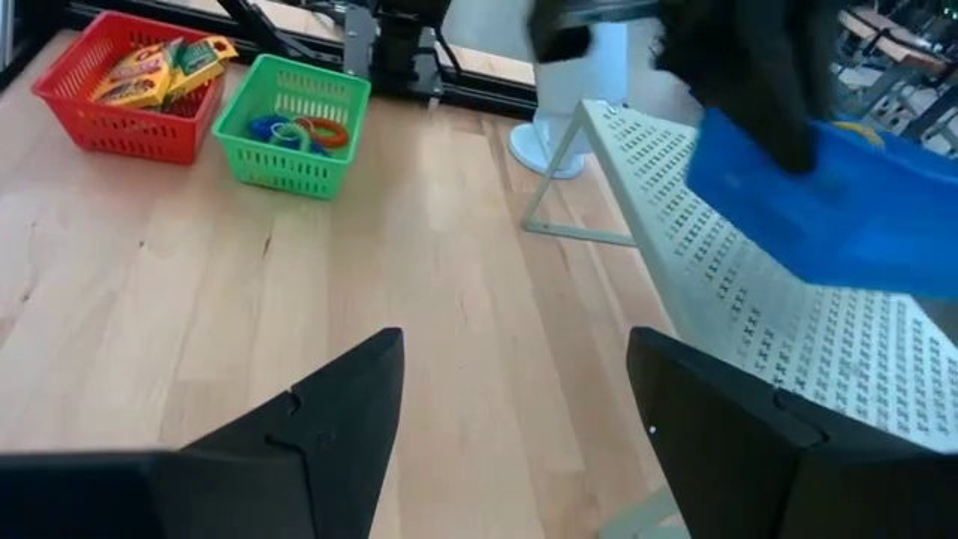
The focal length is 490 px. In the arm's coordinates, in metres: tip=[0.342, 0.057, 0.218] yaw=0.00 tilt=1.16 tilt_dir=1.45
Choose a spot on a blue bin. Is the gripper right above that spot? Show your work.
Blue bin: pixel (853, 222)
Where the gripper would land: below the picture
Error right in the picture ≈ 0.136 m
Error up in the picture ≈ 0.079 m
Picture right, in the arm's axes = (cos(yaw), sin(yaw)) = (cos(0.00), sin(0.00)) = (1.000, 0.000)
Picture up, in the arm's axes = (-sin(yaw), cos(yaw)) = (0.000, 1.000)
Move = error right × picture right + error up × picture up = 0.136 × (1.000, 0.000) + 0.079 × (0.000, 1.000) = (0.136, 0.079) m
Target = tip + move = (0.342, 0.057) + (0.136, 0.079) = (0.478, 0.136) m
Distance to move = √(0.136² + 0.079²) = 0.157 m
Lined up (within 0.02 m)? 0.157 ≥ 0.02, so no
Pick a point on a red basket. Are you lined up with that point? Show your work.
Red basket: pixel (108, 128)
Where the gripper would land: below the picture
Error right in the picture ≈ -0.273 m
Error up in the picture ≈ 0.295 m
Picture right, in the arm's axes = (cos(yaw), sin(yaw)) = (cos(0.00), sin(0.00)) = (1.000, 0.000)
Picture up, in the arm's axes = (-sin(yaw), cos(yaw)) = (0.000, 1.000)
Move = error right × picture right + error up × picture up = -0.273 × (1.000, 0.000) + 0.295 × (0.000, 1.000) = (-0.273, 0.295) m
Target = tip + move = (0.342, 0.057) + (-0.273, 0.295) = (0.069, 0.352) m
Distance to move = √((-0.273)² + 0.295²) = 0.402 m
Lined up (within 0.02 m)? 0.402 ≥ 0.02, so no
